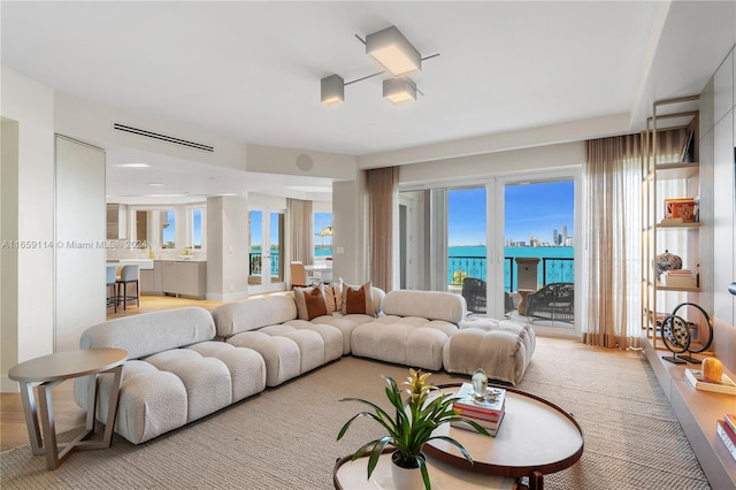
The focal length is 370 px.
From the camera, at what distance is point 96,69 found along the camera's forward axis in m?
3.04

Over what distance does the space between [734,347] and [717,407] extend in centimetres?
74

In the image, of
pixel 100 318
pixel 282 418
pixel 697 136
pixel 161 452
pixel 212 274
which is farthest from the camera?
pixel 212 274

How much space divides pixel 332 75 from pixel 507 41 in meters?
1.40

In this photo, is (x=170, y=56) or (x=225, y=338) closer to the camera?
(x=170, y=56)

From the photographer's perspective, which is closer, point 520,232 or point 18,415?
point 18,415

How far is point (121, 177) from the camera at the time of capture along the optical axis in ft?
19.6

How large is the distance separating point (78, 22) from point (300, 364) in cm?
298

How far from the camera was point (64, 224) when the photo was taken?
358cm

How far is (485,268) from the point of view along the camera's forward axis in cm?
559

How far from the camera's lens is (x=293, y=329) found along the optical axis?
3740mm

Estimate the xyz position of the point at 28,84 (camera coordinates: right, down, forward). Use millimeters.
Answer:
(-2937, -1386, 3184)

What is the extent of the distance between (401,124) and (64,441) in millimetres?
4232

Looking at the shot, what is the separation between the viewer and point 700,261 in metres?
3.27

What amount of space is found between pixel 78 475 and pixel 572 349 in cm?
471

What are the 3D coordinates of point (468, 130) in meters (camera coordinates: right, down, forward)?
(1.31, -1.49, 4.79)

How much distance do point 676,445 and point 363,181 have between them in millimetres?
5115

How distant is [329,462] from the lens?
2.12 meters

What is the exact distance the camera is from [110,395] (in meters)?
2.31

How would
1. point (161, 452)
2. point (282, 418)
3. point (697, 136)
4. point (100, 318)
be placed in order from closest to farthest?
1. point (161, 452)
2. point (282, 418)
3. point (697, 136)
4. point (100, 318)

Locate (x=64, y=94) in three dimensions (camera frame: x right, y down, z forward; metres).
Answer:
(-2.89, -1.43, 3.51)

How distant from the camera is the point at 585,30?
250 cm
